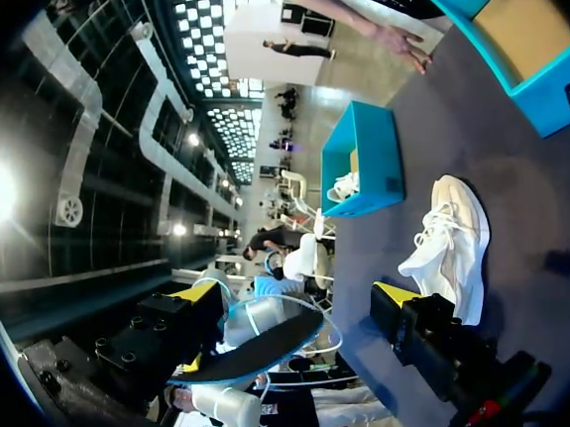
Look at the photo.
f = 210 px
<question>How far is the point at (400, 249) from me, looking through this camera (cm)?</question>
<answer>The point at (400, 249) sits about 49.4 cm away.</answer>
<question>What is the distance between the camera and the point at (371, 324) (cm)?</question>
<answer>I'd estimate 59.2 cm.</answer>
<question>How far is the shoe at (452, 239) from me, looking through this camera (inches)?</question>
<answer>Roughly 9.3 in.</answer>
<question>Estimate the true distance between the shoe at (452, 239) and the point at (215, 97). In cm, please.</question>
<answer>Just about 817.4 cm.</answer>
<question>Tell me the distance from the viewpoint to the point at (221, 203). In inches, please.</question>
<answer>Depth: 295.8 in.</answer>
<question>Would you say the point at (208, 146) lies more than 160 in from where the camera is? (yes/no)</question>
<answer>Yes.</answer>
